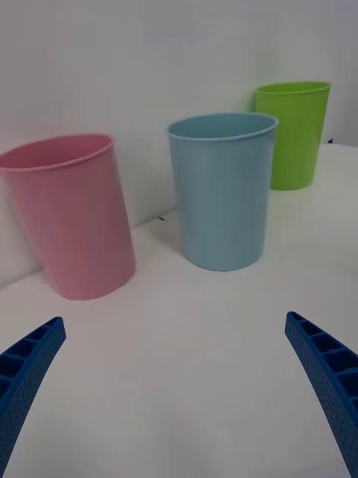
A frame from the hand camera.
- To pick up the light blue bin at pixel (x=221, y=190), how wide is it across?
A. 3.7 inches B. 14.1 inches C. 9.0 inches D. 5.8 inches
- D.
- how long the light blue bin at pixel (x=221, y=190) in real life
A. 10.6 inches B. 6.3 inches C. 17.8 inches D. 29.9 inches
- A.
- Kindly provide the distance between the light blue bin at pixel (x=221, y=190) and the pink bin at pixel (x=70, y=216).
A. 5.6 inches B. 8.4 inches
- B.
- Report the depth value at the light blue bin at pixel (x=221, y=190).
A. 23.6 inches B. 16.3 inches
- B.
